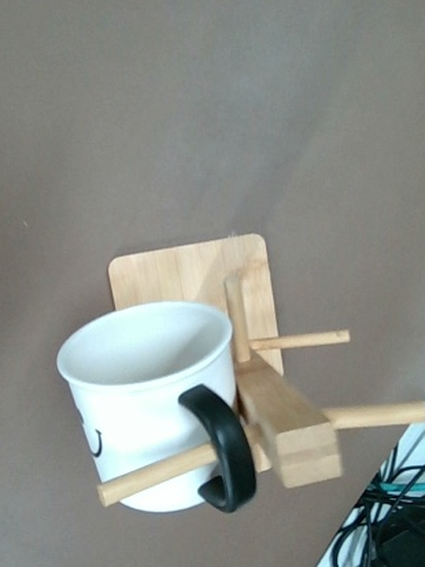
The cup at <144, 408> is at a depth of twenty-five centimetres.
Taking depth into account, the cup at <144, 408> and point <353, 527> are forty-seven centimetres apart.
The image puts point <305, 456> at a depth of twenty-two centimetres.
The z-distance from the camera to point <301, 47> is fifty-five centimetres.
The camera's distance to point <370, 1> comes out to fifty-six centimetres.
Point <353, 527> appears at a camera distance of sixty-one centimetres.
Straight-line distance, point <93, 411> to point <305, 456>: ten centimetres.
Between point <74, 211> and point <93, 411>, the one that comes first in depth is point <93, 411>.
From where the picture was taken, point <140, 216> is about fifty-four centimetres away.
